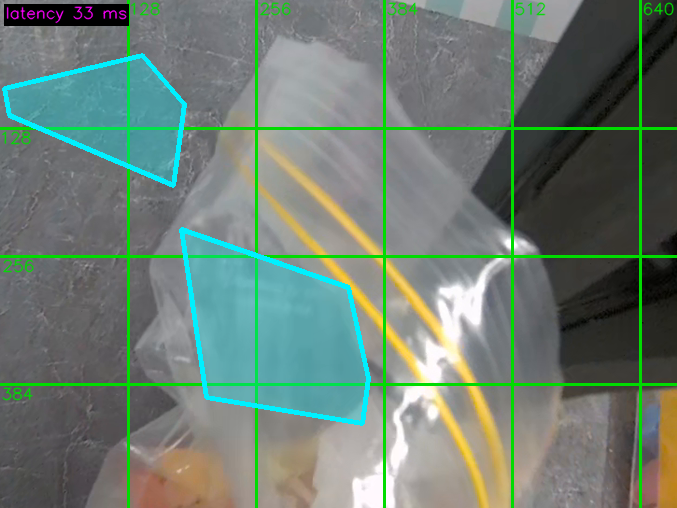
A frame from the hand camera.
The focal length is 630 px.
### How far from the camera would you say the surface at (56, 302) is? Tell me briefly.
Somewhere near 0.263 m.

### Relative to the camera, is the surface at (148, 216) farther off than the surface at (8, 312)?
Yep.

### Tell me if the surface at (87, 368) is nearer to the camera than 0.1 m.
Nope.

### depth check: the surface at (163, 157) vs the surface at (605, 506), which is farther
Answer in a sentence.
It's the surface at (163, 157).

